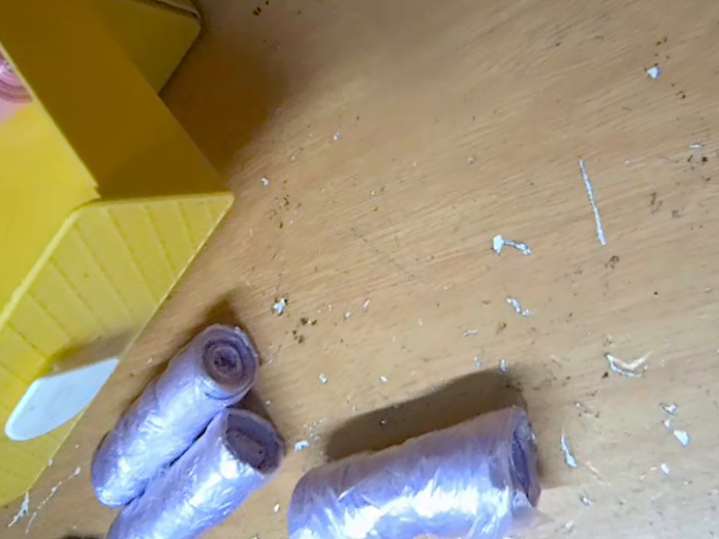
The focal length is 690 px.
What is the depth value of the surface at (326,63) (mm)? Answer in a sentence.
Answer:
The distance between the lens and the surface at (326,63) is 320 mm.
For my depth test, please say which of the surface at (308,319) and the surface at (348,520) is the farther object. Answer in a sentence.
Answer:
Given the surface at (308,319) and the surface at (348,520), the farther one from the lens is the surface at (308,319).
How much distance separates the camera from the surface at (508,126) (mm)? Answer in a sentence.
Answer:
From the lens, the surface at (508,126) is about 275 mm away.
